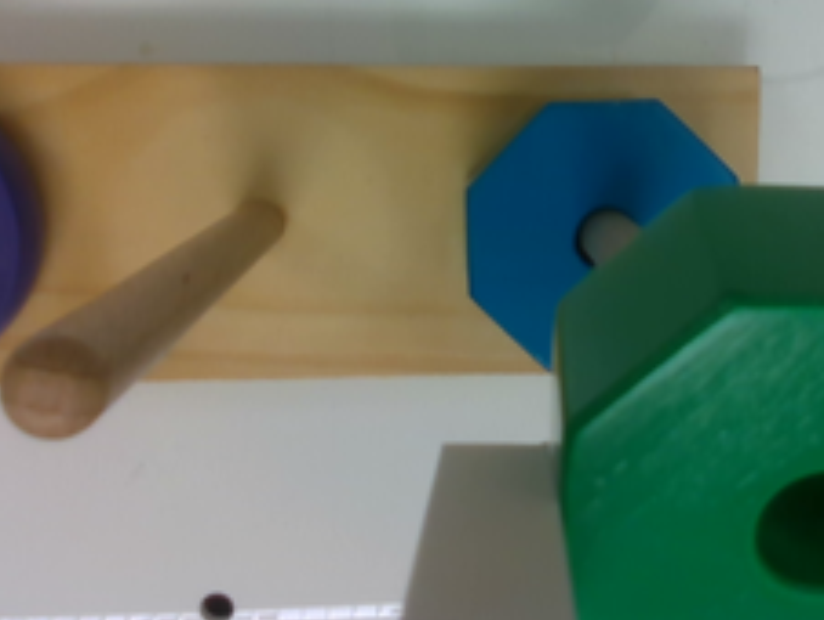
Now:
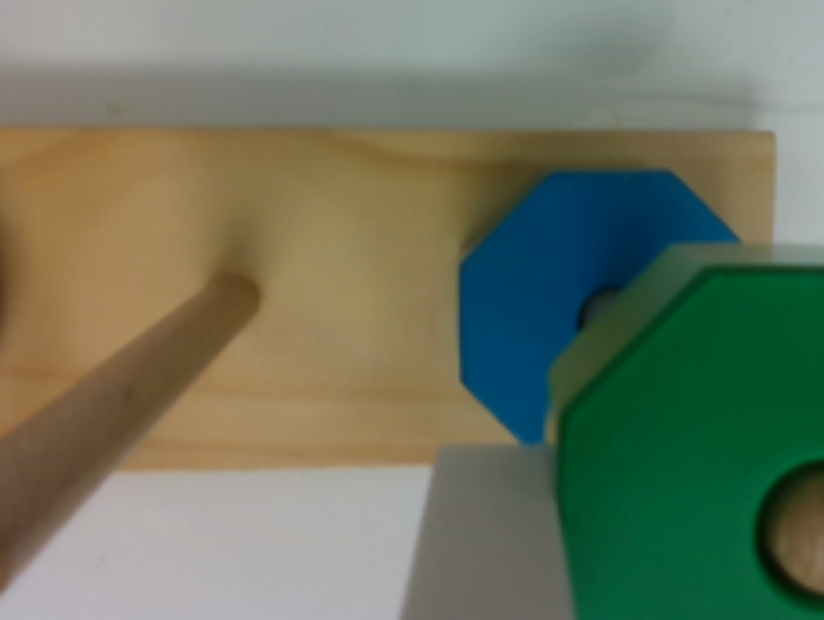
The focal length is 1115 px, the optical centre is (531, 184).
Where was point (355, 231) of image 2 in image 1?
[371, 160]
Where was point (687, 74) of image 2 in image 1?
[677, 15]
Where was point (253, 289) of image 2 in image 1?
[279, 213]
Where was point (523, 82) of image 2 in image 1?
[524, 22]
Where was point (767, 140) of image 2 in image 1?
[752, 74]
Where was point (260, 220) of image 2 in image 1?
[284, 150]
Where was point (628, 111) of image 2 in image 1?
[623, 49]
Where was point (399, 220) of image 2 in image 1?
[411, 149]
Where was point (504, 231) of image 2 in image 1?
[509, 155]
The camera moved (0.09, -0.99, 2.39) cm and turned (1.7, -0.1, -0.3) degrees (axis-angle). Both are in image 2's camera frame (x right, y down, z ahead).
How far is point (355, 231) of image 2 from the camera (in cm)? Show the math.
In image 1: (371, 160)
Lens distortion: small
Corrected for the turn = (371, 160) rotated by (-1.7, 0.1, 0.3) degrees = (373, 192)
Shift in y = 192 − 231 = -39 px
Pixels from centre = 192 − 184 = 8 px
Depth = (focal length × move down − pixels from centre × move ahead) / shift = (1115 × (-0.99) − 8 × 2.39) / (-39) = (-1103.85 − 19.12) / (-39) = -1122.97 / (-39) = 28.8 cm
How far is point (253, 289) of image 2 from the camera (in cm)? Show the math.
In image 1: (279, 213)
Lens distortion: small
Corrected for the turn = (279, 213) rotated by (-1.7, 0.1, 0.3) degrees = (281, 245)
Shift in y = 245 − 289 = -44 px
Pixels from centre = 245 − 184 = 61 px
Depth = (focal length × move down − pixels from centre × move ahead) / shift = (1115 × (-0.99) − 61 × 2.39) / (-44) = (-1103.85 − 145.79) / (-44) = -1249.64 / (-44) = 28.4 cm
